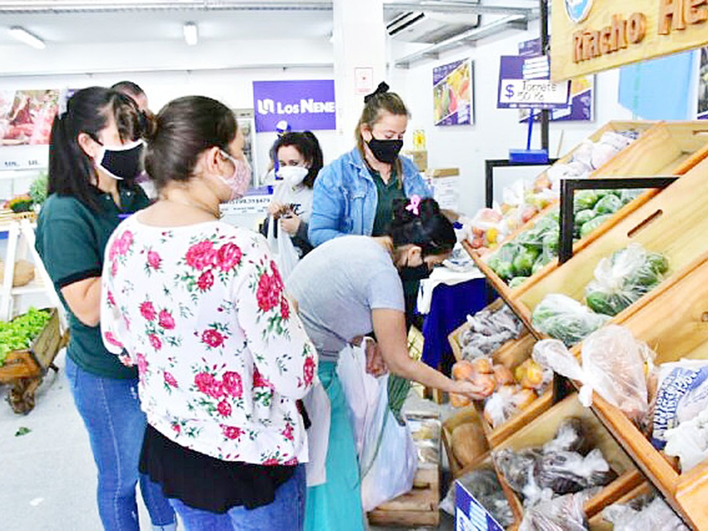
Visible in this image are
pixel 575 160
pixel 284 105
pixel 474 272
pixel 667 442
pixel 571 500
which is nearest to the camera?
pixel 667 442

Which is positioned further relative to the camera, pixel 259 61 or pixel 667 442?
pixel 259 61

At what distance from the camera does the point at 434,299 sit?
3.58 metres

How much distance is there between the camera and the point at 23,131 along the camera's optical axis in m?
11.0

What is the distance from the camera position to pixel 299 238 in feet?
11.2

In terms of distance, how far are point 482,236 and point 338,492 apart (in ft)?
3.90

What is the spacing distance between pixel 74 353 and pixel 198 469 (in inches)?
28.4

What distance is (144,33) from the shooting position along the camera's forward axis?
986 cm

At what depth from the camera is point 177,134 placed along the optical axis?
1200 millimetres

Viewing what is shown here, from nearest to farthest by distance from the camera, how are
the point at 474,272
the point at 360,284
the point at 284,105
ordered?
the point at 360,284, the point at 474,272, the point at 284,105

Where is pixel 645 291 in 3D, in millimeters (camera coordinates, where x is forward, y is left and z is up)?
(1400, -675, -60)

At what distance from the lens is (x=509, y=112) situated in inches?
279

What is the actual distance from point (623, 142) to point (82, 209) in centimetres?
176

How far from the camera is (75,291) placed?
1.59 metres

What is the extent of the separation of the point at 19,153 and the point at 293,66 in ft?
17.3

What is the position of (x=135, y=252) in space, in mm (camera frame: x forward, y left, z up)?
(1188, 429, 25)

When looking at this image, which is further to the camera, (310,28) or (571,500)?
(310,28)

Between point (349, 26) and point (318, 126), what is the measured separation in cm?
365

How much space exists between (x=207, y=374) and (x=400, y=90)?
11420 millimetres

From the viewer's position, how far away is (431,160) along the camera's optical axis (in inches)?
401

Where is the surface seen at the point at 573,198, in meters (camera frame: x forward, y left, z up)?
(1.46, -0.53, 0.16)

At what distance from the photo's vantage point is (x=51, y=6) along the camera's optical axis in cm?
656
